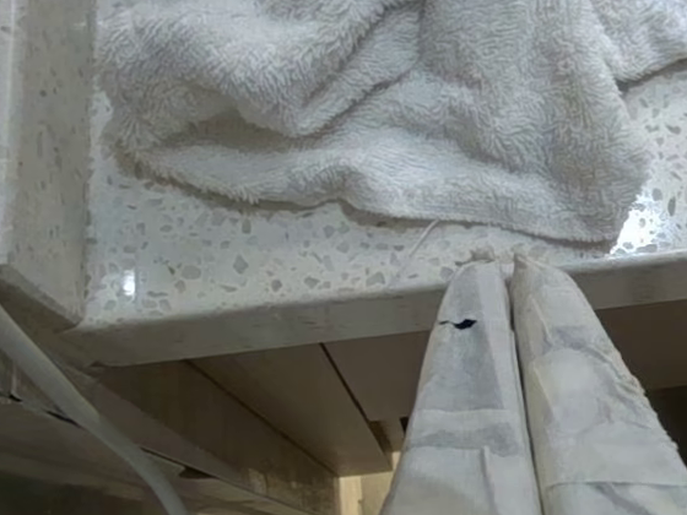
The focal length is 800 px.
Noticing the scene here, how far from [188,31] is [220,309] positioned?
69 millimetres

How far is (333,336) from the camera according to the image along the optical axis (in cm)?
23.0

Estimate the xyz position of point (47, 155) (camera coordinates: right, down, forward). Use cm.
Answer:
(-7.2, -2.5, 20.8)

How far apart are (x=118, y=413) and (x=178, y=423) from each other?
6.4 centimetres

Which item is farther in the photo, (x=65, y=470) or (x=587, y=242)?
(x=65, y=470)

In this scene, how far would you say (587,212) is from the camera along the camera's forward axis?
20.2cm

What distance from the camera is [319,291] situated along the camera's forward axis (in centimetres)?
20.9

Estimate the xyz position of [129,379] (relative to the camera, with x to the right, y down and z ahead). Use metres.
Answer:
(-0.072, 0.042, 0.275)

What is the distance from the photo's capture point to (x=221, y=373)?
14.65 inches

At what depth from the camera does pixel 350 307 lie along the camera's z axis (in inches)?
8.37

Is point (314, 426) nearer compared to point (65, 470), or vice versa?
point (65, 470)

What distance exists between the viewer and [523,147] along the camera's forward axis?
0.20 meters

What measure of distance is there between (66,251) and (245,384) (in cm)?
19.9

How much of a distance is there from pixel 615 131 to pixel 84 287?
0.470ft

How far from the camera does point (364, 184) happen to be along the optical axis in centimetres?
20.7

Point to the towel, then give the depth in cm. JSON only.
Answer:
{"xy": [436, 42], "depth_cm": 21.3}

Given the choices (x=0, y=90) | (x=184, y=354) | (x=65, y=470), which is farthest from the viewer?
(x=65, y=470)

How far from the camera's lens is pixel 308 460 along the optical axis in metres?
0.63
